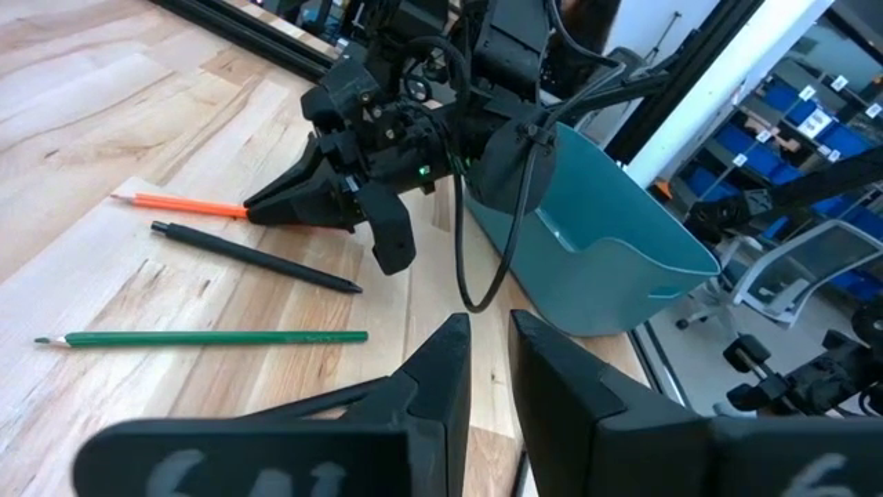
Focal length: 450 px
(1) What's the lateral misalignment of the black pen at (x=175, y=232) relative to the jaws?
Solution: left 19.0 centimetres
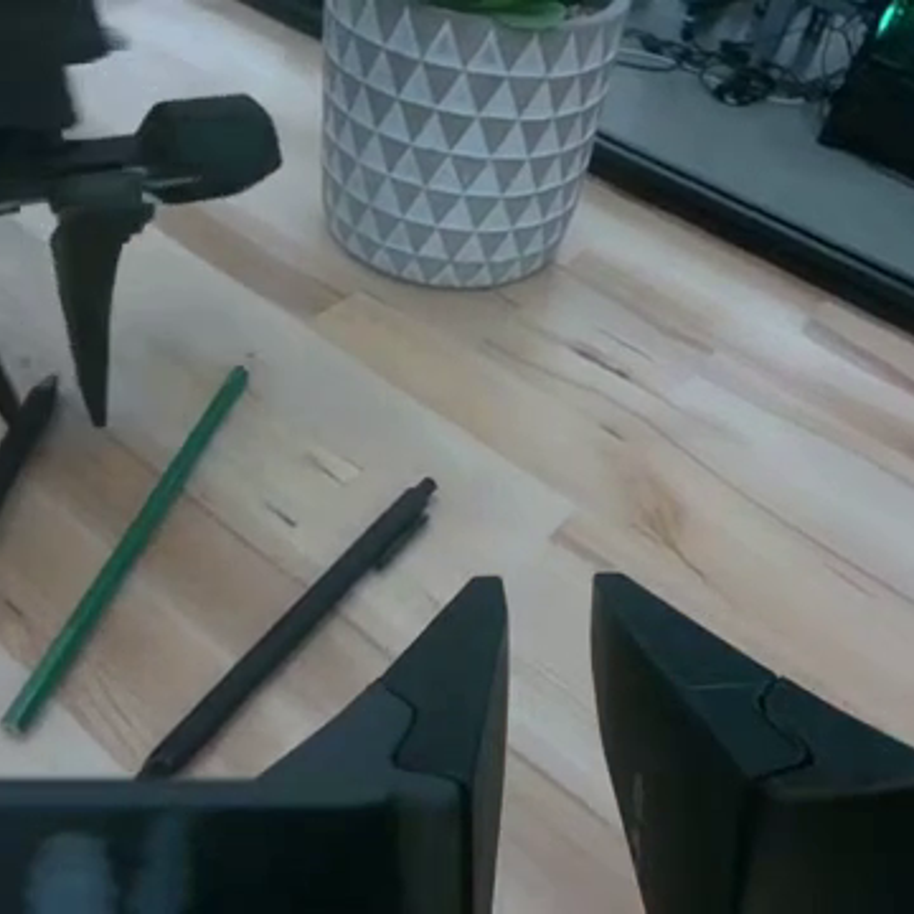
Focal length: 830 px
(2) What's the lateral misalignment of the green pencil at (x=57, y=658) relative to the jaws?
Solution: left 13.6 centimetres
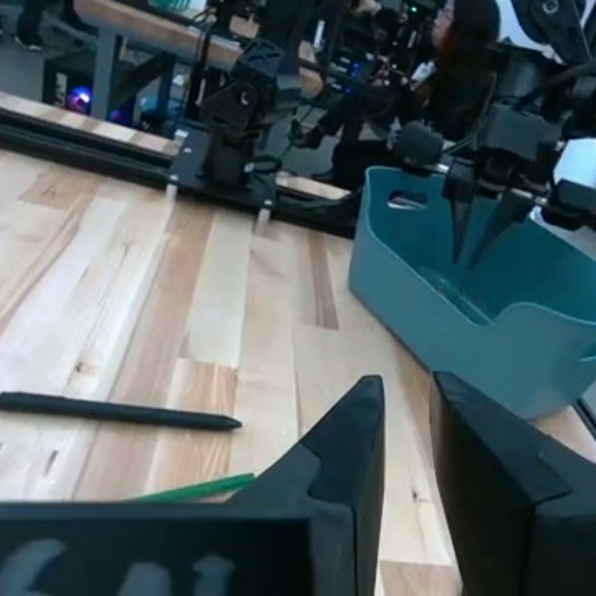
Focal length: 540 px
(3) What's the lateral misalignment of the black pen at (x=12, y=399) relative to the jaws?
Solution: left 20.5 centimetres
